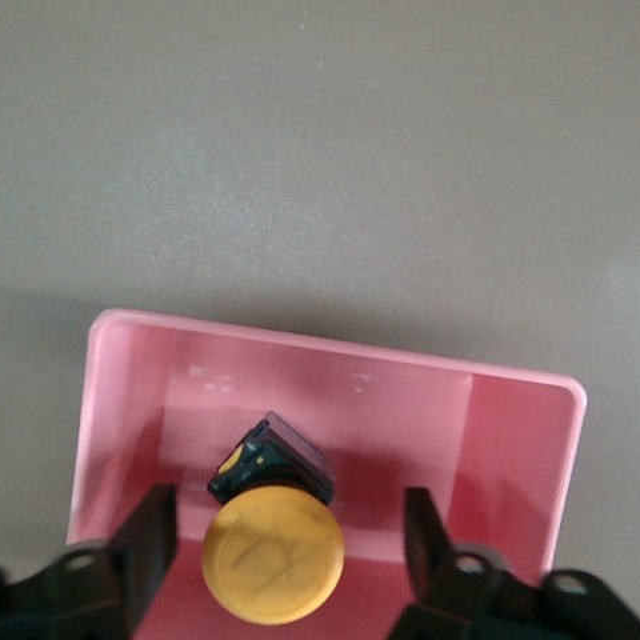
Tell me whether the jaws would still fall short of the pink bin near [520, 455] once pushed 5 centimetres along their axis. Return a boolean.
false
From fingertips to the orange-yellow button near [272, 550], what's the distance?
Distance is 26 millimetres.
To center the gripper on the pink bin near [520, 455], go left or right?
The answer is right.
